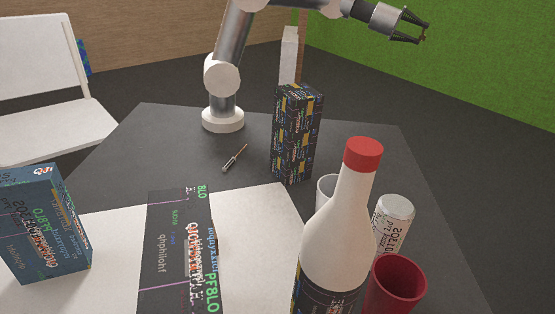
The estimated depth of the bottle at 339,238 from the camera is 28.6 centimeters.
From the lens, the can at 391,222 is about 43.8 centimeters away.
Comparing the box at 40,225 with pixel 87,152, the nearer to the camera is the box at 40,225.
